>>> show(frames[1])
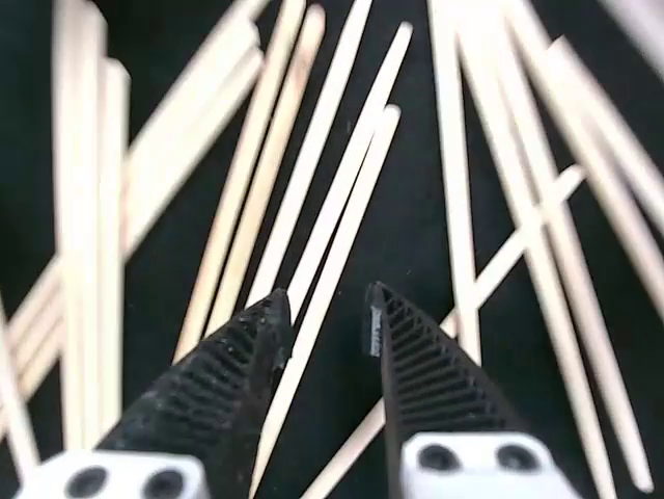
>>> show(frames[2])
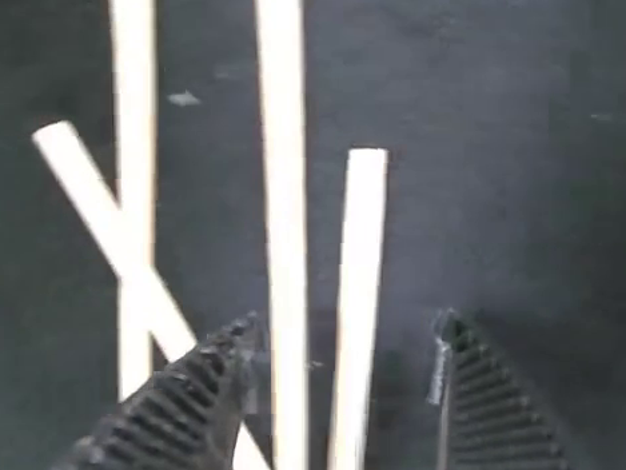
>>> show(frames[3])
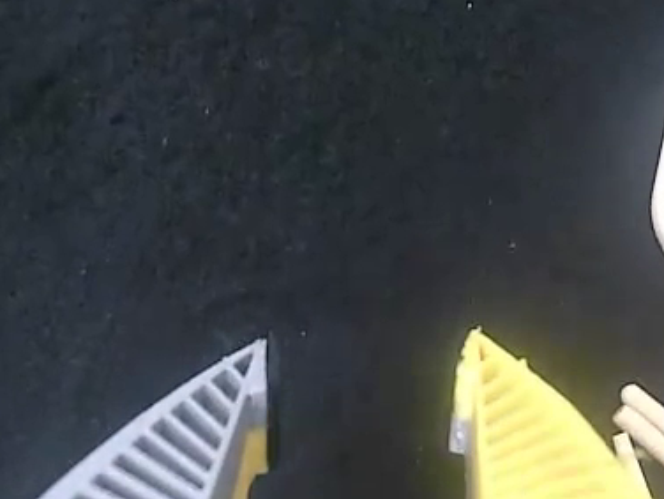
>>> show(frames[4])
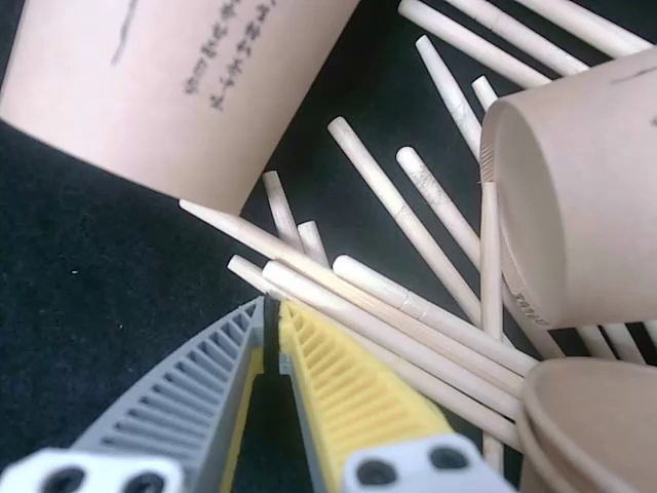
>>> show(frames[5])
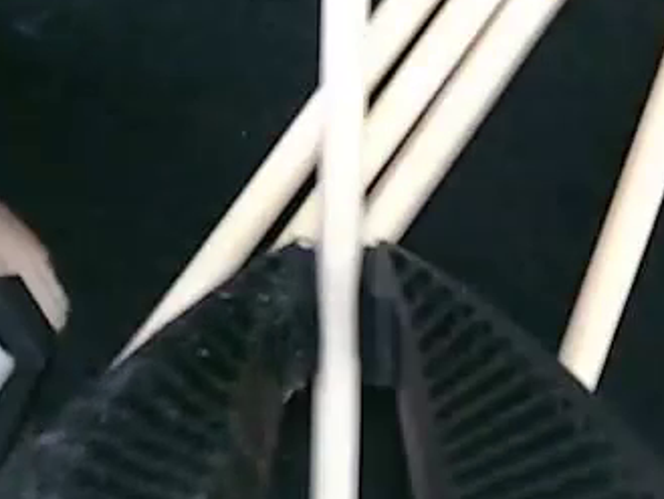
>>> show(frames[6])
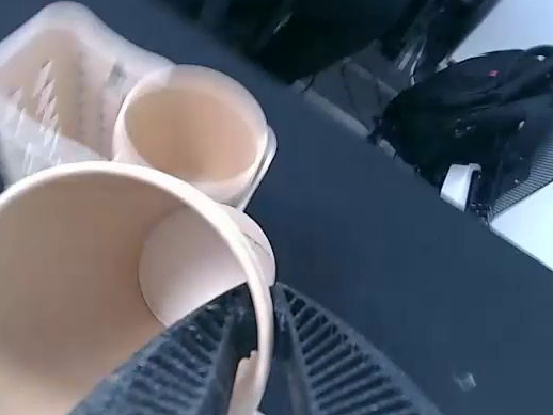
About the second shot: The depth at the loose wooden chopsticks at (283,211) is 135 mm.
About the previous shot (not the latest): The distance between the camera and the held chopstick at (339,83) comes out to 122 mm.
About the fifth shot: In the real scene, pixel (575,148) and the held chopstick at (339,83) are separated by 33 mm, point to point.
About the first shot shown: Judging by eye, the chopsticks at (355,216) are 146 mm from the camera.
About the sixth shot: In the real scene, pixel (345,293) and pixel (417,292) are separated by 74 mm, point to point.
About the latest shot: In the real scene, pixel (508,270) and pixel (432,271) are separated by 90 mm, point to point.
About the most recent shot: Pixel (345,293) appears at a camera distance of 422 mm.
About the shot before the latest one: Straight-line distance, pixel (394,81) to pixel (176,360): 46 mm.
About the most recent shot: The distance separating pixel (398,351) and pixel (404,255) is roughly 91 mm.
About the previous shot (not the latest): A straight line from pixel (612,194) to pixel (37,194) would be 80 mm long.
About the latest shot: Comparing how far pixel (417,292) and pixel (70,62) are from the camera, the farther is pixel (417,292).
